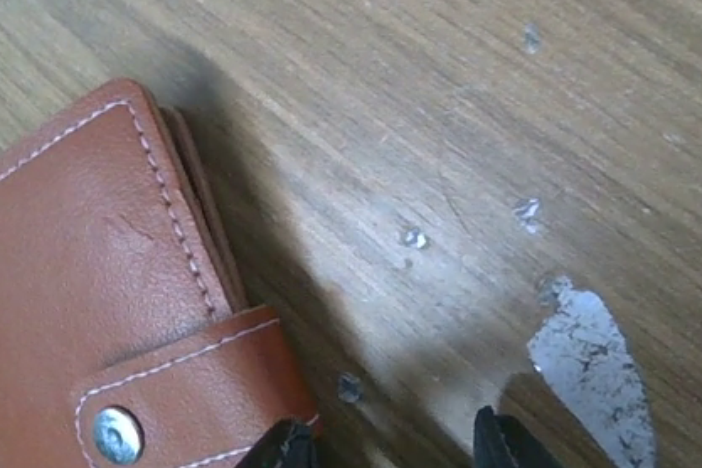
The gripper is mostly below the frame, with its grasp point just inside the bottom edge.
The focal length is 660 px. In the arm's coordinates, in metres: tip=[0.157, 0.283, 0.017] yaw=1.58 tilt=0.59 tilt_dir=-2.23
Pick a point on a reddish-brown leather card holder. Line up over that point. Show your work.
Reddish-brown leather card holder: at (78, 271)
Spot straight below the gripper: (420, 434)
Gap right in the image ≈ -0.061 m
Gap up in the image ≈ 0.024 m
Image right, in the arm's axes = (cos(yaw), sin(yaw)) = (cos(1.58), sin(1.58)) = (-0.009, 1.000)
Image up, in the arm's axes = (-sin(yaw), cos(yaw)) = (-1.000, -0.009)
Move = gap right × image right + gap up × image up = -0.061 × (-0.009, 1.000) + 0.024 × (-1.000, -0.009) = (-0.023, -0.061) m
New position = tip + move = (0.157, 0.283) + (-0.023, -0.061) = (0.134, 0.222) m
Distance to move = √((-0.023)² + (-0.061)²) = 0.065 m
Lined up already (within 0.02 m)? 0.065 ≥ 0.02, so no
